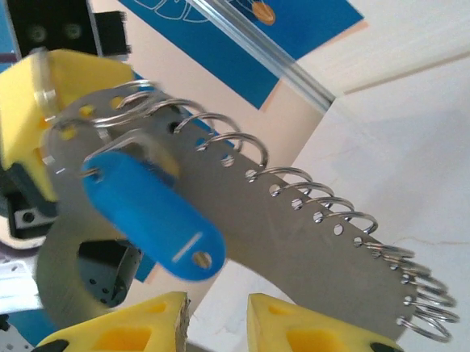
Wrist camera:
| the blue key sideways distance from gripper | left 0.7 inches |
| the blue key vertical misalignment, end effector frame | up 1.0 inches |
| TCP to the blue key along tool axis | 0.3 inches |
